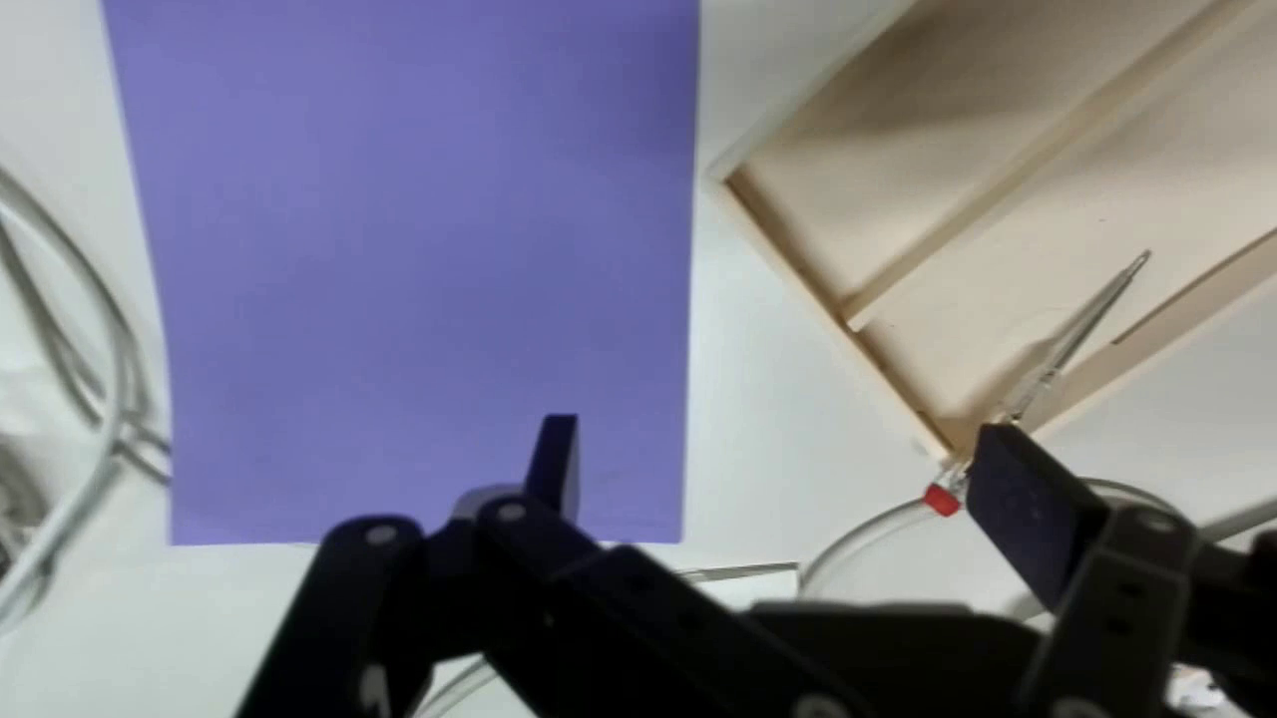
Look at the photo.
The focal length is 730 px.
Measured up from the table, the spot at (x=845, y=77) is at 0cm.
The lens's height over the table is 33cm.
